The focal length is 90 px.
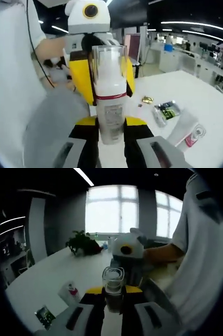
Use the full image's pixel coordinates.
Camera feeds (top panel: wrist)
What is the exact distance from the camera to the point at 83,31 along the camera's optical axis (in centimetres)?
13.2

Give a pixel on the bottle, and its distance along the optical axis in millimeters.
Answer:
(110,97), 73 millimeters

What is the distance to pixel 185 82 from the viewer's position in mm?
650

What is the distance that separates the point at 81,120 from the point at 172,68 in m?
2.933

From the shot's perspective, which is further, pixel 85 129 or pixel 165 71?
pixel 165 71

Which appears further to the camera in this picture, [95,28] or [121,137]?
[95,28]

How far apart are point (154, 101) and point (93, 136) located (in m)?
0.501

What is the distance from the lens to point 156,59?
3311 mm

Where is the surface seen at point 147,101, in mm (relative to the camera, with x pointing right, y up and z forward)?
(206, -103, 494)

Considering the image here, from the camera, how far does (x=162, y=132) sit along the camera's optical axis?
0.299 metres

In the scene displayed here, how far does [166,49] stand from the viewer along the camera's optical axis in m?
2.513

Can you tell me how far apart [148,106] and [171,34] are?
5.638m

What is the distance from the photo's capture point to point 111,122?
0.275ft

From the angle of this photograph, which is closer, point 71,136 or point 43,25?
point 71,136

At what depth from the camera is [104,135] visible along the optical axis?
0.295 feet

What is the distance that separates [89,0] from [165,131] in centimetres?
47.8

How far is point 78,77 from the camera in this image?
3.27 inches

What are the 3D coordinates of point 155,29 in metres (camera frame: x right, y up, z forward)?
(2.611, 3.161, 4.227)
